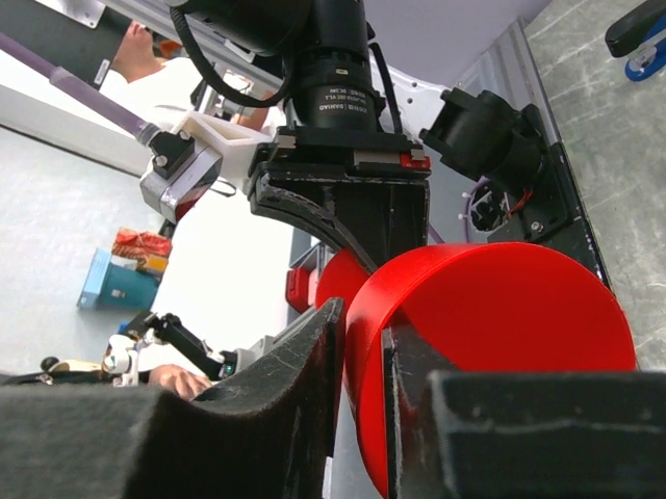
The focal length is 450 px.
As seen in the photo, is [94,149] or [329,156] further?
[94,149]

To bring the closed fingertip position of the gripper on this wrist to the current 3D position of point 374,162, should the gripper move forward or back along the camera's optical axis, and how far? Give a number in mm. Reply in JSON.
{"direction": "forward", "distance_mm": 104}

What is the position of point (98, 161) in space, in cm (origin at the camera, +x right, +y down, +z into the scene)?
(-157.1, -59.5, 321.5)

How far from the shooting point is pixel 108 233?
9.750 feet

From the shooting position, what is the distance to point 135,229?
3.064 meters

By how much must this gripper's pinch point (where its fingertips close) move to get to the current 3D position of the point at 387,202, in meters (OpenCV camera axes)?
(0.022, -0.046, 0.117)

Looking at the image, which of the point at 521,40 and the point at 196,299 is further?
the point at 196,299

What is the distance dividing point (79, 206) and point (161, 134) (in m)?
3.123

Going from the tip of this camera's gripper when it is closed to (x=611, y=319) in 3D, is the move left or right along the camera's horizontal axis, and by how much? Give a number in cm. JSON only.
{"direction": "right", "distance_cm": 8.3}

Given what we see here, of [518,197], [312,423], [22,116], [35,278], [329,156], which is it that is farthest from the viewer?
[22,116]

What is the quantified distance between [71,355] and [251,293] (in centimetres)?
100.2

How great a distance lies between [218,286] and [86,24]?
6.994ft

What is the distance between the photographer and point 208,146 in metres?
0.256

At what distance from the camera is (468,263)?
13.5 cm

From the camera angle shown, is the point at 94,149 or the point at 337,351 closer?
the point at 337,351

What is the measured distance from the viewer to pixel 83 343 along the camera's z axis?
2.598 metres

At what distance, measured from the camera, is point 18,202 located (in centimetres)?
283.0

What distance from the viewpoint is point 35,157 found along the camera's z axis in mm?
3016

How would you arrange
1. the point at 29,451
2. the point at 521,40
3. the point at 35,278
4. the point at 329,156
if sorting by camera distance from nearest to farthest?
1. the point at 29,451
2. the point at 329,156
3. the point at 521,40
4. the point at 35,278

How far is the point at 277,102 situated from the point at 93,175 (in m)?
3.275

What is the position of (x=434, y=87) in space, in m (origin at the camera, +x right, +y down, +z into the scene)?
(0.108, -0.171, 0.468)

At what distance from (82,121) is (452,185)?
305.0cm

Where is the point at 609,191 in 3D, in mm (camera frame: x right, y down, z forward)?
(278, -58, 425)

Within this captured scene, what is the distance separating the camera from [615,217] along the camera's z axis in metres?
0.410

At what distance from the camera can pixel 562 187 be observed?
1.557 ft

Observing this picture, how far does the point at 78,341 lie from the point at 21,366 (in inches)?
10.29

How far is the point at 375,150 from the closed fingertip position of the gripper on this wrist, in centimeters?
12.9
